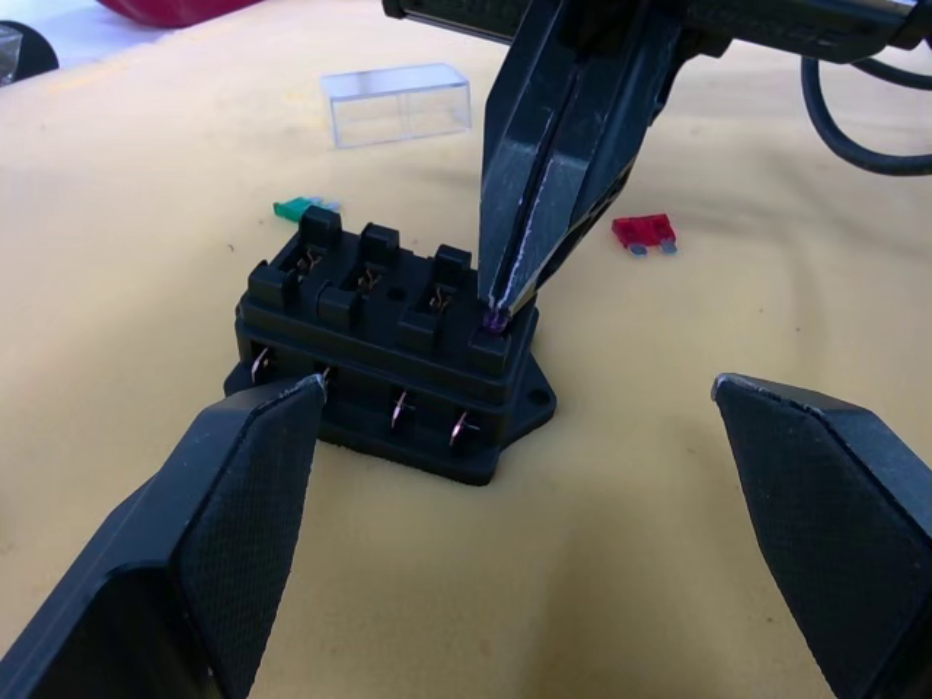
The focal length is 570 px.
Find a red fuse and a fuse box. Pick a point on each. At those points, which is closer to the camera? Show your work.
Red fuse: pixel (645, 230), depth ≈ 20.3 cm
Fuse box: pixel (391, 341), depth ≈ 12.6 cm
Compare the depths: 12.6 < 20.3
Closer: fuse box
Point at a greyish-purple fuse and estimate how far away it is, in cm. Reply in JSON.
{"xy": [498, 313], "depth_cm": 11.8}
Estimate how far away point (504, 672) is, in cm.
9.9
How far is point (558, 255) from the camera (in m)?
0.111
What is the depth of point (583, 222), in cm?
10.7
